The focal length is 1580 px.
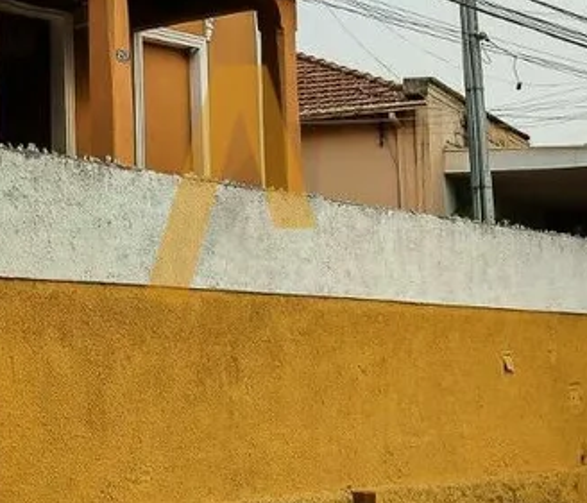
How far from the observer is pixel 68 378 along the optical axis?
33.8 feet

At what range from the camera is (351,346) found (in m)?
13.2

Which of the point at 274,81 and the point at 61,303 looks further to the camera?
the point at 274,81

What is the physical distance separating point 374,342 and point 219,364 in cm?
218

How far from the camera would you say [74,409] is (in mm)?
10342

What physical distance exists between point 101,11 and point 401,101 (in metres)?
14.3

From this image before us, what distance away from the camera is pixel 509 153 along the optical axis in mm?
28844

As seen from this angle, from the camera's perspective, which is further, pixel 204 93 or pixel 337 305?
pixel 204 93

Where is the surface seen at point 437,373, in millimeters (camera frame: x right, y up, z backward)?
(1292, -1091, -14324)

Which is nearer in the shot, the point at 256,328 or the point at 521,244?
the point at 256,328

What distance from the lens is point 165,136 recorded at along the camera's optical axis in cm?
1820

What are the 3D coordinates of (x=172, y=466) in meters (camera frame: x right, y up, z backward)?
(-0.85, -1.51, -11.13)

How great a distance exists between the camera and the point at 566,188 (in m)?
32.0

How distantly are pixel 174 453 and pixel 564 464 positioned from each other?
6294mm

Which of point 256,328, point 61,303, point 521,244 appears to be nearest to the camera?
point 61,303

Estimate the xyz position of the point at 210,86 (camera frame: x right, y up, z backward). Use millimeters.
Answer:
(-991, 1961, -18740)

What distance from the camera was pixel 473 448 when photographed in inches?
579

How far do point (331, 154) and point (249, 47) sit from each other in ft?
30.8

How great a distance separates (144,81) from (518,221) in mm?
16930

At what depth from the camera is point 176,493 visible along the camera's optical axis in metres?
11.1

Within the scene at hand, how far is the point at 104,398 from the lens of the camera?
34.7 ft

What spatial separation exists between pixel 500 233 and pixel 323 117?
1301 centimetres

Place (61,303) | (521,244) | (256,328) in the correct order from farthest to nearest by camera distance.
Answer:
(521,244) > (256,328) > (61,303)
